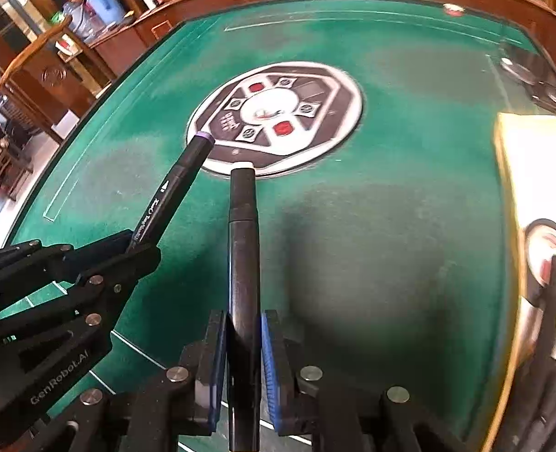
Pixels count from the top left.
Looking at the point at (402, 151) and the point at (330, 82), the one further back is the point at (330, 82).
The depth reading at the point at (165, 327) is 0.189 metres.
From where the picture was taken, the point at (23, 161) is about 2.250 metres away.
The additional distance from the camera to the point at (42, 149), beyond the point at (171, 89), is 2.038 metres.
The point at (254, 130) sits 0.268 metres from the camera.
